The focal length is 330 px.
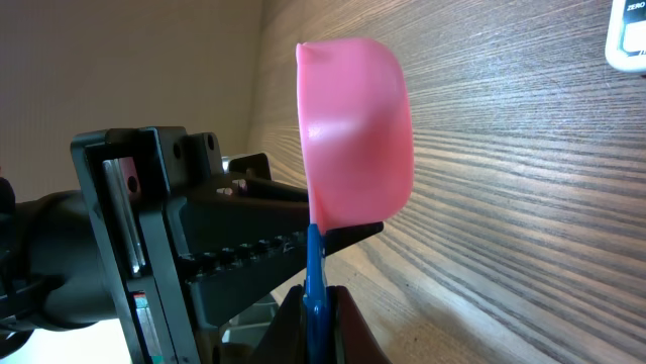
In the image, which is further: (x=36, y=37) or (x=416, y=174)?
(x=36, y=37)

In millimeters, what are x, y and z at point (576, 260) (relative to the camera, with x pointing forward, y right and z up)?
(172, 136, -42)

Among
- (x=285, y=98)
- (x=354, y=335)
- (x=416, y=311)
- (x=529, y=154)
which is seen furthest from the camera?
(x=285, y=98)

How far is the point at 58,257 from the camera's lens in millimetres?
119

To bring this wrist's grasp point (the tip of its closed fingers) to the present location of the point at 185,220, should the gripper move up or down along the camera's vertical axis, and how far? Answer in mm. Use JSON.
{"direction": "up", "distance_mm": 22}

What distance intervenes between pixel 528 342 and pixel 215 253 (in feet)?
0.615

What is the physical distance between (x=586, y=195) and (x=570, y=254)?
32 mm

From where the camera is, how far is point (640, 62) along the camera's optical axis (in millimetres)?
143

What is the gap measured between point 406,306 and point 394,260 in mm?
41

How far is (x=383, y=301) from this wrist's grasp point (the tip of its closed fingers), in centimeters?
23.5

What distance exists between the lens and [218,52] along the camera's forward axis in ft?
2.367

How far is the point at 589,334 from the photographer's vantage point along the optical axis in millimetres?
165

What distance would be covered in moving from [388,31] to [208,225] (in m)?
0.297

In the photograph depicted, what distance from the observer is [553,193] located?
0.184 m

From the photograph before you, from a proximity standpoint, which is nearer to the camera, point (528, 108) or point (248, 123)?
point (528, 108)

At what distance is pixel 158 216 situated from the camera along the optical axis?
4.19 inches

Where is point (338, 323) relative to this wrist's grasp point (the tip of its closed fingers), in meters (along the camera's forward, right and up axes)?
(-0.026, 0.004, 0.005)

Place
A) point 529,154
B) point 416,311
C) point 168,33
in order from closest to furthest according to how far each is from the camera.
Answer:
point 529,154 → point 416,311 → point 168,33

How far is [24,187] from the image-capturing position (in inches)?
24.22

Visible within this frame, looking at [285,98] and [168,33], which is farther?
[168,33]

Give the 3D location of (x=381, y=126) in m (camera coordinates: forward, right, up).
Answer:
(0.095, 0.018, 0.016)

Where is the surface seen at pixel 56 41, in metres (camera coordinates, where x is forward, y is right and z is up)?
(0.602, -0.490, 0.259)

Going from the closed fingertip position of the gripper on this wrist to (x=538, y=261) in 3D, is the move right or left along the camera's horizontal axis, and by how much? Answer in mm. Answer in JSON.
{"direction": "right", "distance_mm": 128}

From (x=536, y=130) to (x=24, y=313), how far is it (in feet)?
0.864

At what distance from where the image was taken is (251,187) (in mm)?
153

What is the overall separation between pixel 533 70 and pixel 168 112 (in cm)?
67.7

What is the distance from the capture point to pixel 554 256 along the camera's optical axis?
0.596 ft
